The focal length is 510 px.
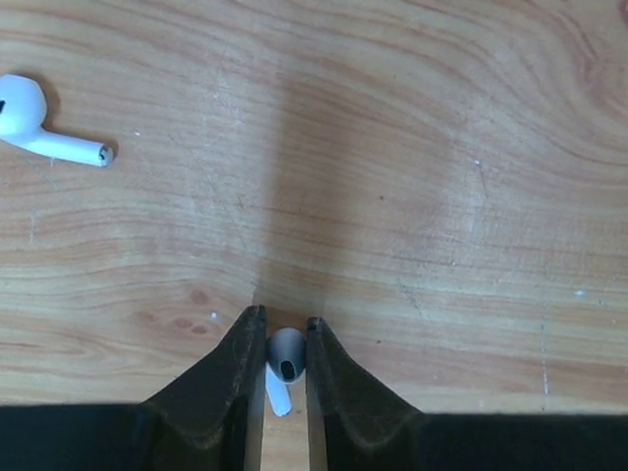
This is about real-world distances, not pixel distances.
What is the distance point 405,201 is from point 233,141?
48 millimetres

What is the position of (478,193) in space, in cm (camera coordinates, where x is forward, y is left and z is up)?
(13.5, -4.3, 1.1)

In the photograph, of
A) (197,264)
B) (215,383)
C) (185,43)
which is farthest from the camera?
(197,264)

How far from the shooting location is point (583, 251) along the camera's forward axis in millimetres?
140

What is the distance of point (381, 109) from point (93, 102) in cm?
7.4

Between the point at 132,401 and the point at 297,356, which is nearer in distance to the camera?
the point at 297,356

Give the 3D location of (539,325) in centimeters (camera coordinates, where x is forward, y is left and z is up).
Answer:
(14.8, -6.5, -2.6)

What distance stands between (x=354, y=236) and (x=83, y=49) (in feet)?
0.28

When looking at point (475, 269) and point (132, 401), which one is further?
point (132, 401)

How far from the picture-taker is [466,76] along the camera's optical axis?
12.5cm

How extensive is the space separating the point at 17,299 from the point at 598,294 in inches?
6.79

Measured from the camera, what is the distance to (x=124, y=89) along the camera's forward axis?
0.420 ft

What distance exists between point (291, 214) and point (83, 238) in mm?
61

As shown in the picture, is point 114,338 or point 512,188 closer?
point 512,188

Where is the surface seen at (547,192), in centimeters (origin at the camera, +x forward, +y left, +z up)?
(13.4, -6.0, 1.1)

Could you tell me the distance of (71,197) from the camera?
13.9 cm

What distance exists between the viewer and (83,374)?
0.528 feet

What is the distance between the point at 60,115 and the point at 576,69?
0.13m

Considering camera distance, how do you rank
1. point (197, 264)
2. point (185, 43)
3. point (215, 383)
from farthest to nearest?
point (197, 264)
point (185, 43)
point (215, 383)

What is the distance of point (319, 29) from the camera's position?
12.2cm

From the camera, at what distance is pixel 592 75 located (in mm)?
124

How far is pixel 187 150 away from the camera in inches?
5.25

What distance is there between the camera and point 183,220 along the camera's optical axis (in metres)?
0.14
